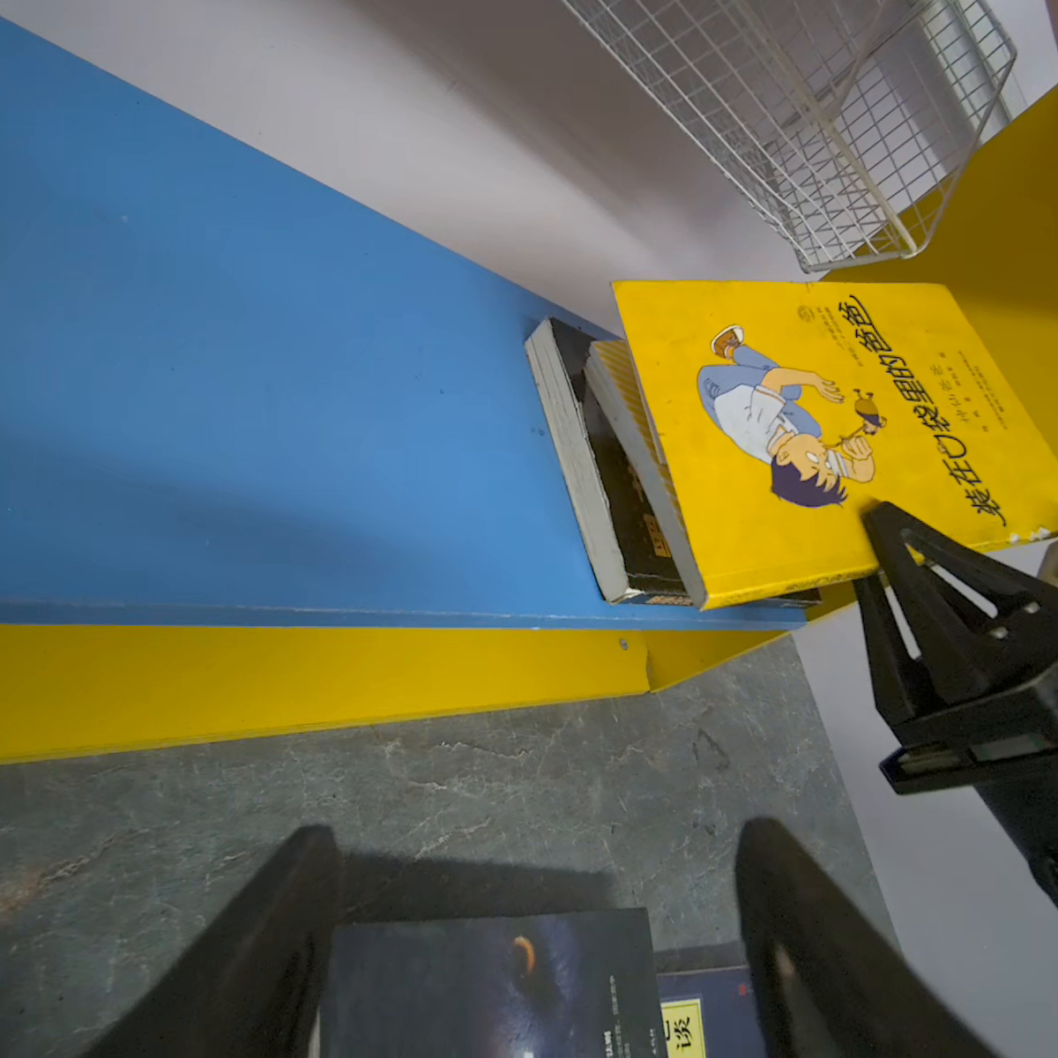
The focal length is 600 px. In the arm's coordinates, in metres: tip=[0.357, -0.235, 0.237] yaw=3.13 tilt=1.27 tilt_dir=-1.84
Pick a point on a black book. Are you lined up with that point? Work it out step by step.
Black book: pixel (542, 986)
Where the gripper would land if lowered straight down: (307, 934)
Offset right in the picture ≈ 0.169 m
Offset up in the picture ≈ 0.005 m, ignoring height (the point only appears below the landing spot because of the viewpoint)
Picture right, in the arm's axes = (cos(yaw), sin(yaw)) = (cos(3.13), sin(3.13)) = (-1.000, 0.012)
Picture up, in the arm's axes = (-sin(yaw), cos(yaw)) = (-0.012, -1.000)
Move = offset right × picture right + offset up × picture up = 0.169 × (-1.000, 0.012) + 0.005 × (-0.012, -1.000) = (-0.169, -0.003) m
New position = tip + move = (0.357, -0.235) + (-0.169, -0.003) = (0.188, -0.238) m
Distance to move = √((-0.169)² + (-0.003)²) = 0.169 m
Lined up (within 0.02 m)? 0.169 ≥ 0.02, so no
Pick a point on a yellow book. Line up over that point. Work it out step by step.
Yellow book: pixel (824, 398)
Where the gripper would land if lowered straight down: (307, 934)
Offset right in the picture ≈ 0.156 m
Offset up in the picture ≈ 0.199 m
Picture right, in the arm's axes = (cos(yaw), sin(yaw)) = (cos(3.13), sin(3.13)) = (-1.000, 0.012)
Picture up, in the arm's axes = (-sin(yaw), cos(yaw)) = (-0.012, -1.000)
Move = offset right × picture right + offset up × picture up = 0.156 × (-1.000, 0.012) + 0.199 × (-0.012, -1.000) = (-0.158, -0.197) m
New position = tip + move = (0.357, -0.235) + (-0.158, -0.197) = (0.199, -0.432) m
Distance to move = √((-0.158)² + (-0.197)²) = 0.253 m
Lined up before the move (within 0.02 m)? 0.253 ≥ 0.02, so no
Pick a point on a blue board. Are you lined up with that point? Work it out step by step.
Blue board: pixel (71, 372)
Where the gripper would land if lowered straight down: (307, 934)
Offset right in the picture ≈ -0.098 m
Offset up in the picture ≈ 0.115 m
Picture right, in the arm's axes = (cos(yaw), sin(yaw)) = (cos(3.13), sin(3.13)) = (-1.000, 0.012)
Picture up, in the arm's axes = (-sin(yaw), cos(yaw)) = (-0.012, -1.000)
Move = offset right × picture right + offset up × picture up = -0.098 × (-1.000, 0.012) + 0.115 × (-0.012, -1.000) = (0.097, -0.116) m
New position = tip + move = (0.357, -0.235) + (0.097, -0.116) = (0.454, -0.351) m
Distance to move = √(0.097² + (-0.116)²) = 0.151 m
Lined up (within 0.02 m)? 0.151 ≥ 0.02, so no
